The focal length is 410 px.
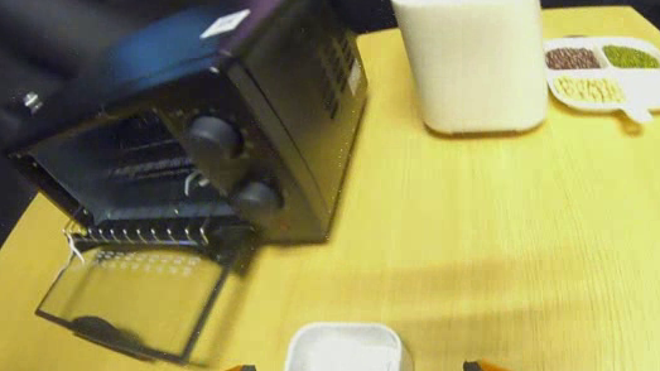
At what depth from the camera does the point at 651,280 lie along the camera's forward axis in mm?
209

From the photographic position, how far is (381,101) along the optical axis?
482mm

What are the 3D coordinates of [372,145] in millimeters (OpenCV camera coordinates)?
(44, -47, 424)

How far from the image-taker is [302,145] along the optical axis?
0.30m

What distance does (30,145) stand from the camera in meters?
0.31

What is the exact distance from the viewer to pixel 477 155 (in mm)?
360

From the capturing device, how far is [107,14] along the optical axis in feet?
2.42

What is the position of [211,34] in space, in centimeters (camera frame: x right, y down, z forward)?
(-8.6, -12.5, 27.2)

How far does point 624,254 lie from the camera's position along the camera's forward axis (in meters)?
0.23

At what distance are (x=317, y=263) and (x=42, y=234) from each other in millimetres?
533

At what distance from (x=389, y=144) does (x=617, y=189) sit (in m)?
0.23

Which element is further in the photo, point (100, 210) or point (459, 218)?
point (100, 210)

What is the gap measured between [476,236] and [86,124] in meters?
0.31

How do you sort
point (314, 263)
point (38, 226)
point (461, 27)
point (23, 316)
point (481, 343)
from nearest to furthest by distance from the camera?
point (481, 343), point (461, 27), point (314, 263), point (23, 316), point (38, 226)

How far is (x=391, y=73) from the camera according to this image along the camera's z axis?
0.52 metres

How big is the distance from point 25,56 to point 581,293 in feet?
3.81

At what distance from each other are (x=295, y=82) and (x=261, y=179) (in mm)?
86

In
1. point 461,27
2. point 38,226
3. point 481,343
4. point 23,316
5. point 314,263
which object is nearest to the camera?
point 481,343

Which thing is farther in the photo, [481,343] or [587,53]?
[587,53]

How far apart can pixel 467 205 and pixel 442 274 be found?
0.07m

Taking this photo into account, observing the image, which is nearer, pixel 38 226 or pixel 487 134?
pixel 487 134

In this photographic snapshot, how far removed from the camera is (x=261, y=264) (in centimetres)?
35.7

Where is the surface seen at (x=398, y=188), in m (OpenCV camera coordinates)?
(0.061, 0.003, 0.365)
